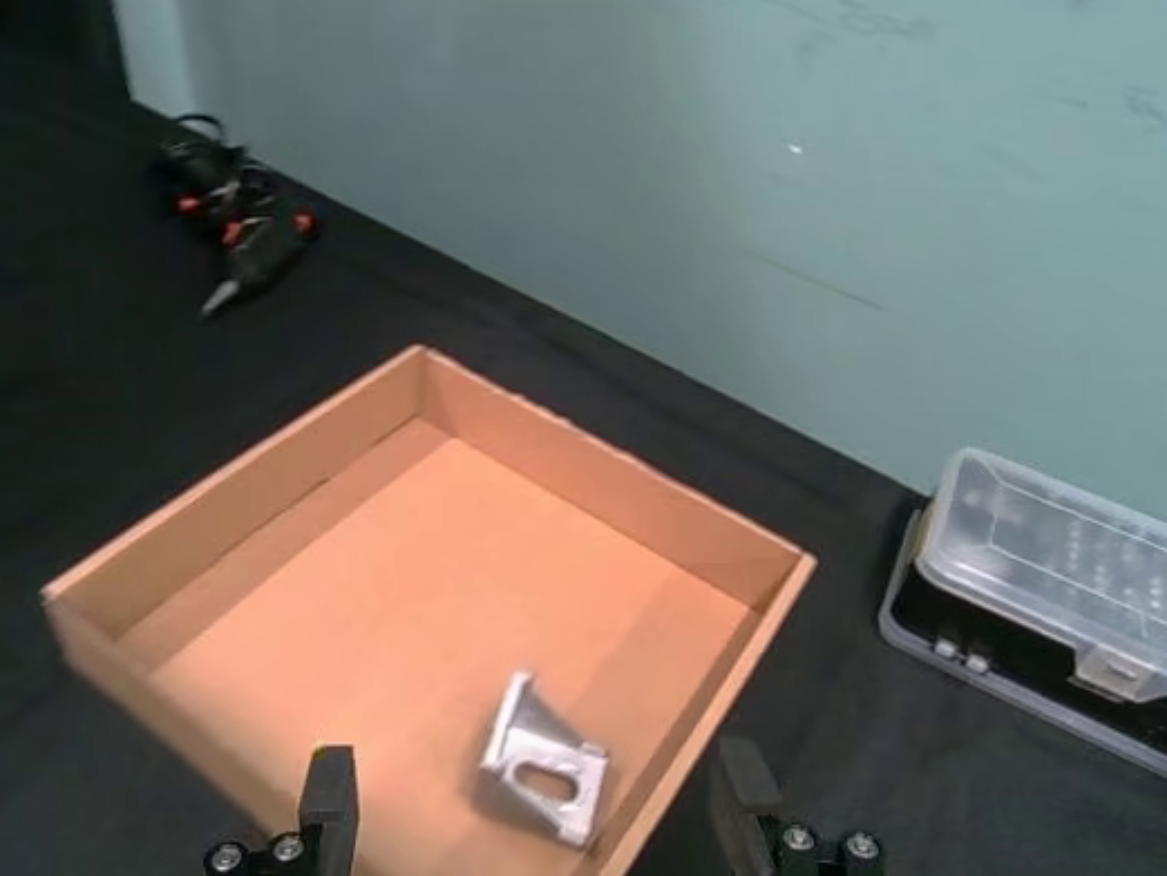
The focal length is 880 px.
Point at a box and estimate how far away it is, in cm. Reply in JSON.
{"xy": [428, 539], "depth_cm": 37.8}
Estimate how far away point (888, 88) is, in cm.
59.6
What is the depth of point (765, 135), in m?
0.66
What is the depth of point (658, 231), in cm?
76.1
